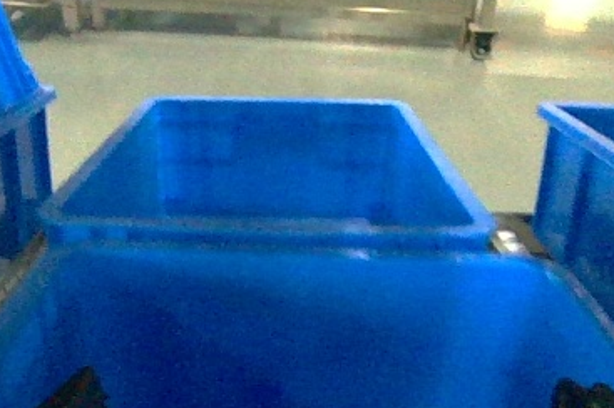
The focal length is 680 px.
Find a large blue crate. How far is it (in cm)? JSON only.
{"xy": [348, 174], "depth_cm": 85.7}
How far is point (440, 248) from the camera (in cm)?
44.7
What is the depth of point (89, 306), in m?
0.43
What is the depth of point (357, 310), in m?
0.43
